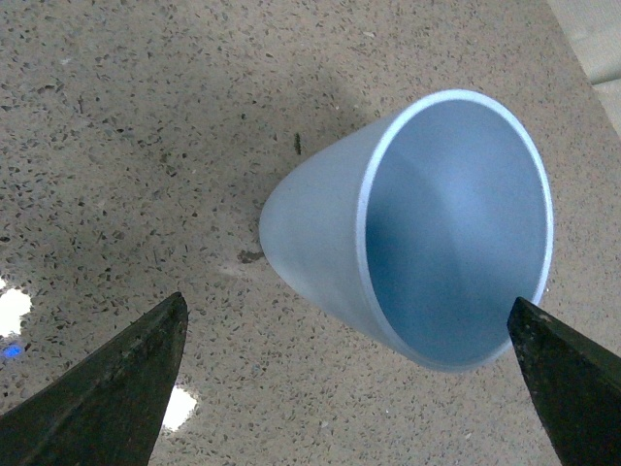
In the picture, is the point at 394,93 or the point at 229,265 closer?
the point at 229,265

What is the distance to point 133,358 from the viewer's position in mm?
75

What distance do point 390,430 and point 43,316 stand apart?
19.2 cm

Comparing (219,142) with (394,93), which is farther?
(394,93)

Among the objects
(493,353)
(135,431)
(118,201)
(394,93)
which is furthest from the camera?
(394,93)

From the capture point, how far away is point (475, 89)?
26.2 centimetres

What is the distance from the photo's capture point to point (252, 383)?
18.7 centimetres

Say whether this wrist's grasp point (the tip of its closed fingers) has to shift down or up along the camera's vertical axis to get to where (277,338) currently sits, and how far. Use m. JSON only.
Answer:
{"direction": "down", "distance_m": 0.031}

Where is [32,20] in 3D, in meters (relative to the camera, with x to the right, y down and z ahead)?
(-0.103, -0.081, 0.142)

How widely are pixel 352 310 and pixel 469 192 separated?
0.246ft

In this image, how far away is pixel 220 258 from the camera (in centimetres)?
17.8

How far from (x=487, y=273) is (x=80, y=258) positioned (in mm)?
154

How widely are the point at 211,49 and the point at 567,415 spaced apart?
18.3 centimetres

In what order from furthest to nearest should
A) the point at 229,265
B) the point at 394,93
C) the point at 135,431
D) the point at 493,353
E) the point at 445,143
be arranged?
the point at 394,93 > the point at 229,265 > the point at 445,143 > the point at 493,353 > the point at 135,431

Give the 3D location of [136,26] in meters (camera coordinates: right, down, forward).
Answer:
(-0.072, -0.088, 0.159)

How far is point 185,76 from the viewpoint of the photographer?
169 mm

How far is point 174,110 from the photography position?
166 mm

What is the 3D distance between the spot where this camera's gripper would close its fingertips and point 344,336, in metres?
0.12

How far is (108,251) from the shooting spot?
15.5cm

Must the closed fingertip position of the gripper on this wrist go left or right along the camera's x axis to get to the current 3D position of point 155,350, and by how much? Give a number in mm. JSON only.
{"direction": "left", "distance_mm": 44}

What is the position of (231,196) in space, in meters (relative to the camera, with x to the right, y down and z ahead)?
(-0.036, -0.019, 0.180)

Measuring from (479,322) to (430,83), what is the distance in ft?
0.56

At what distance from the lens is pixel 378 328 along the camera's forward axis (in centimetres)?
9.3

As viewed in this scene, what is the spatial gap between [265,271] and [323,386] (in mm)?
72

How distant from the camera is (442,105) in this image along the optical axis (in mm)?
106

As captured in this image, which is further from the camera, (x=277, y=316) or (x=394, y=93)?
(x=394, y=93)

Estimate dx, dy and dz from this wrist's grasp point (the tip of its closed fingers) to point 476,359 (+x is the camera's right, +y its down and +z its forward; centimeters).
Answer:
(3.7, 1.6, 0.7)
